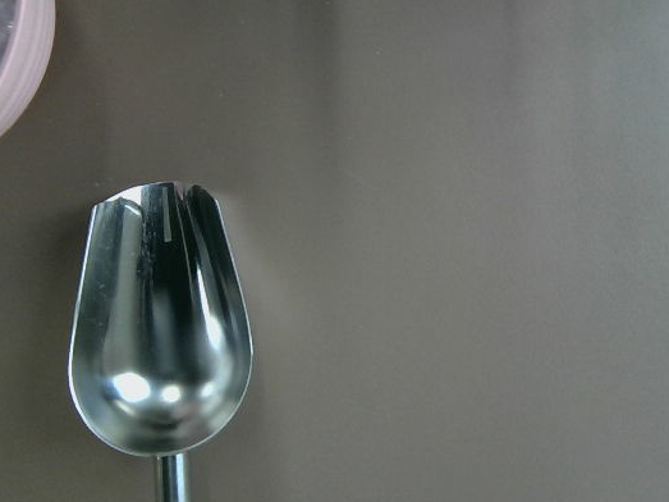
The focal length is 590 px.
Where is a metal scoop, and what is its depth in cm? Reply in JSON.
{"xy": [160, 360], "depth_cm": 33.6}
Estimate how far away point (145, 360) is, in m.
0.335
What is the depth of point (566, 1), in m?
0.369
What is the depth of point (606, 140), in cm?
37.4
